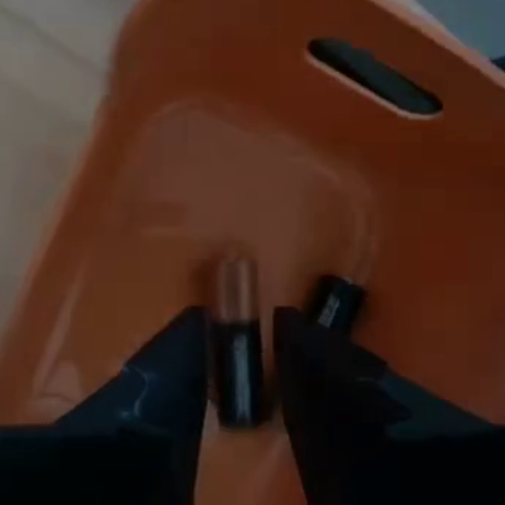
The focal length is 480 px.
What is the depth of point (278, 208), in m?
0.143
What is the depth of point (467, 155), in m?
0.114
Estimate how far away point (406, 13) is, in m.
0.085
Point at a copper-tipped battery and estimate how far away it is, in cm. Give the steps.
Pixel: (234, 316)
Edge pixels: (231, 258), (241, 426)
Span in pixels = √((241 - 231)² + (426 - 258)²) = 168 px
True span ≈ 4.8 cm
Distance = focal length · true span / span in pixels = 480 · 4.8 / 168 = 13.7 cm
